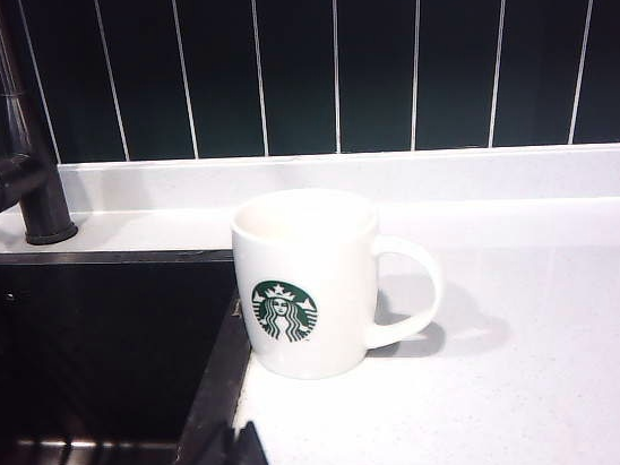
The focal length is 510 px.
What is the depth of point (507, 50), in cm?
49.1
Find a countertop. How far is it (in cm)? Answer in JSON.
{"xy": [510, 402], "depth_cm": 27.7}
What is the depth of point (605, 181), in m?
0.519
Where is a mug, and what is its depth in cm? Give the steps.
Location: (307, 283)
Opposite edges: (239, 300), (427, 253)
Size in the image = sqrt((427 - 239)**2 + (300 - 253)**2) = 194 px
Physical size ~ 11.0 cm
Distance from the camera = focal length * physical size / size in the image = 510 * 11.0 / 194 = 28.9 cm
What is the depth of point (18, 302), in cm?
47.1
